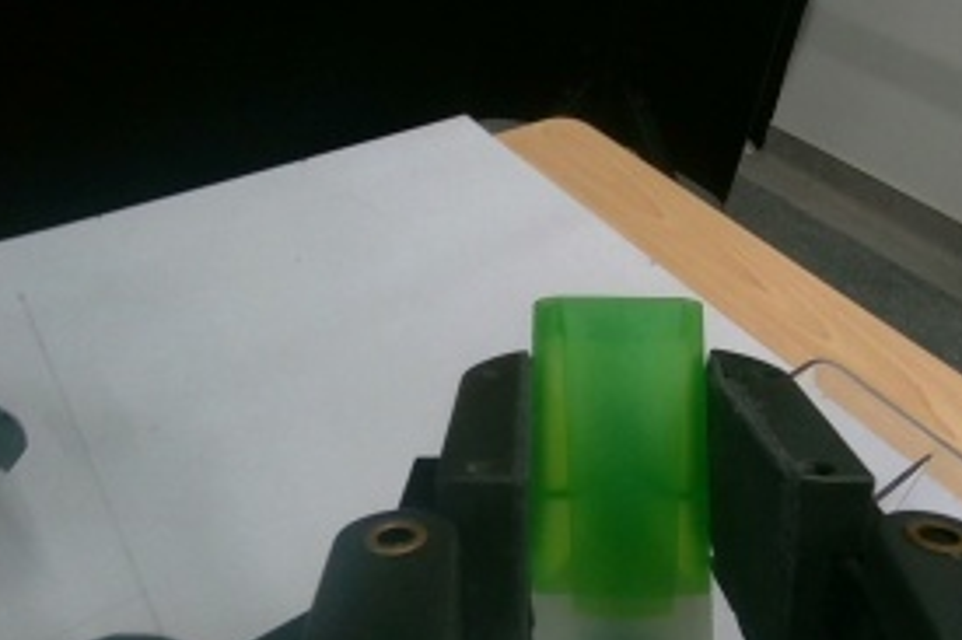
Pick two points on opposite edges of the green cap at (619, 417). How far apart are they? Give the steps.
Actual span ≈ 3.5 cm
Edges: (619, 299), (619, 610)
Apparent span = 610 − 299 = 311 px
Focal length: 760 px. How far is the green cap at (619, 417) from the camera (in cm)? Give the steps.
Distance from the camera = focal length × actual span / apparent span = 760 × 3.5 / 311 = 8.6 cm
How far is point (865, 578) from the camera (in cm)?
6.7
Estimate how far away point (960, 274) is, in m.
1.563
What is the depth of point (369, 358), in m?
0.366
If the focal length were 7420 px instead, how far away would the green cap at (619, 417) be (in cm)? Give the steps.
Distance from the camera = focal length × actual span / apparent span = 7420 × 3.5 / 311 = 83.5 cm
